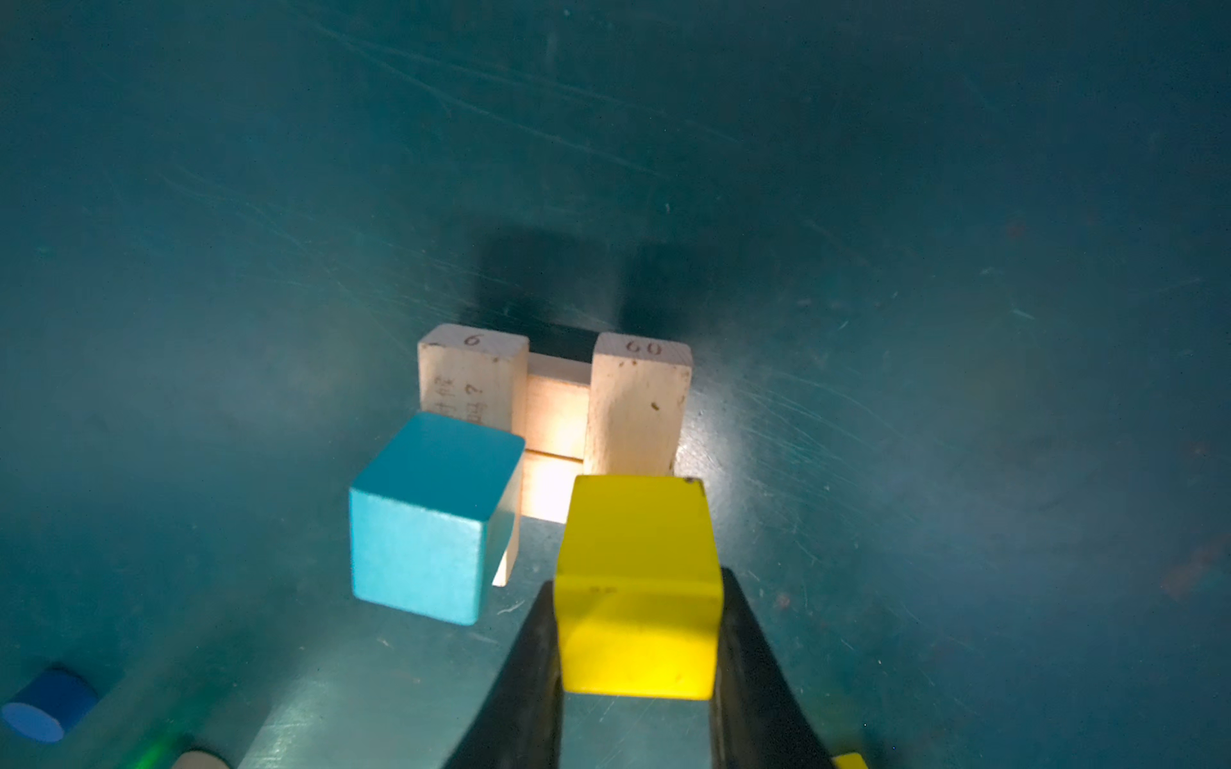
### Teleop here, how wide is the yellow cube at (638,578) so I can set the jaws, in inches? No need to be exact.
1 inch.

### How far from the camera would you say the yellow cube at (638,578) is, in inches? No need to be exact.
3 inches.

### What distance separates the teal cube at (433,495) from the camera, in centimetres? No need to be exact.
9 centimetres.

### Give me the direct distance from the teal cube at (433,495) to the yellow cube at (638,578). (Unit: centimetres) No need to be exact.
5 centimetres.

